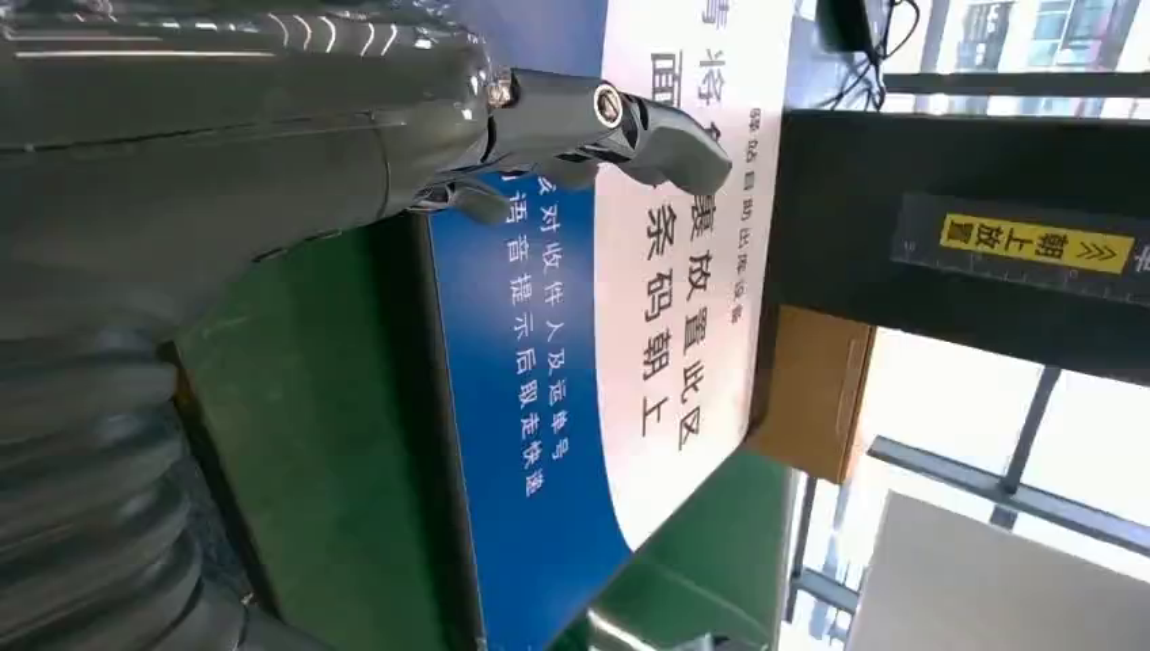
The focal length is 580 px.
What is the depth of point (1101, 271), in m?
0.285
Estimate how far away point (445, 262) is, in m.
0.190
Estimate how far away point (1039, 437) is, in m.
1.970
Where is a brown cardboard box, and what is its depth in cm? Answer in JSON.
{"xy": [804, 434], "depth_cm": 45.6}
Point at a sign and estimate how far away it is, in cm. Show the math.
Position in the image: (1076, 251)
Edges: (1019, 282), (1032, 206)
Span in pixels = √((1032 - 1019)² + (282 - 206)²) = 77 px
Physical span ≈ 4.0 cm
Depth = focal length · physical span / span in pixels = 580 · 4.0 / 77 = 30.1 cm
